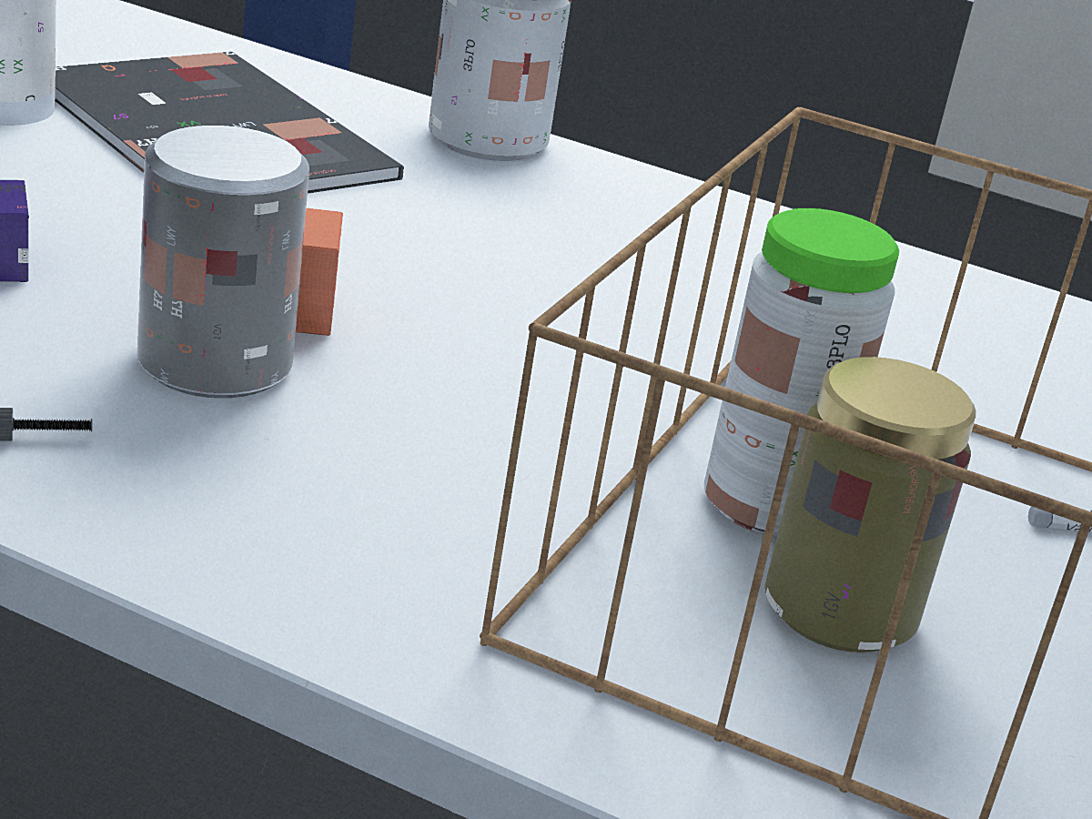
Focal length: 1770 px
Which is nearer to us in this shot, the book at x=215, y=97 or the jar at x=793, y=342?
Comparing the book at x=215, y=97 and the jar at x=793, y=342, the smaller distance from the camera belongs to the jar.
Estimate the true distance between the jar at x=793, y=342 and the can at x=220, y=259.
Straight-line distance, the jar at x=793, y=342 to the can at x=220, y=259: 10 inches.
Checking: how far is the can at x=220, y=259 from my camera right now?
From where the picture was taken, the can at x=220, y=259 is about 31 inches away.
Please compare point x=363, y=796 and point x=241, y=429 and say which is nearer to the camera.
From the camera's viewpoint, the closer of point x=363, y=796 and point x=241, y=429 is point x=241, y=429.
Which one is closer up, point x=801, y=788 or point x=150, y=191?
From the camera's viewpoint, the closer of point x=801, y=788 and point x=150, y=191 is point x=801, y=788.
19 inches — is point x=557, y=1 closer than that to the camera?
No
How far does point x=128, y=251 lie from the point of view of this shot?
The camera's distance to point x=128, y=251 comes out to 38 inches.
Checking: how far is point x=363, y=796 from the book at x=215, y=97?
distance from point x=363, y=796 to the book at x=215, y=97 is roughly 38 inches
